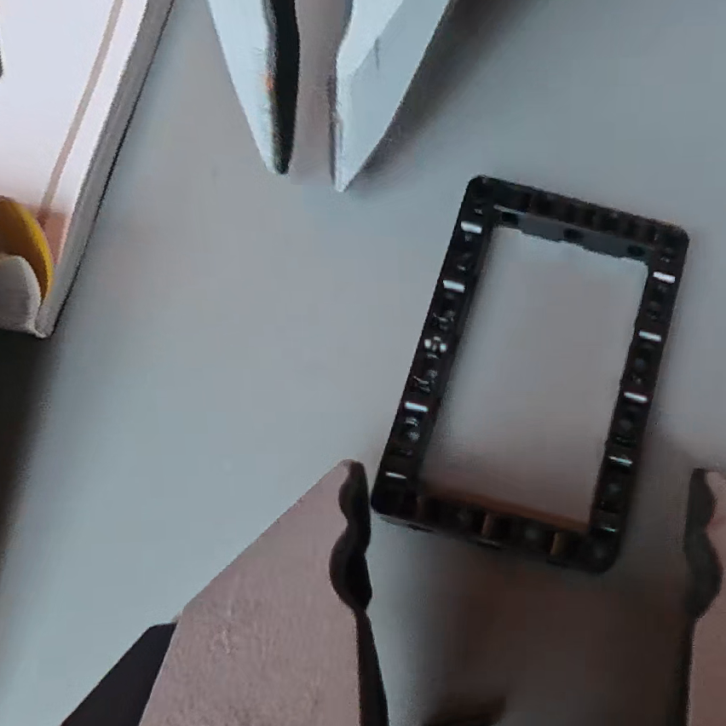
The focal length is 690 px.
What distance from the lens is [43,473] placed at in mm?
178

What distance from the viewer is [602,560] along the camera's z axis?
0.140 m

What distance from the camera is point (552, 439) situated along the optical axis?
0.520 feet

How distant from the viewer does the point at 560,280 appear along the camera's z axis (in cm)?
17.6

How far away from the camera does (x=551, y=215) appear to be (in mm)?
176

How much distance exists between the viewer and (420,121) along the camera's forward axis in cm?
20.1

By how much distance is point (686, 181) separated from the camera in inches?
7.12
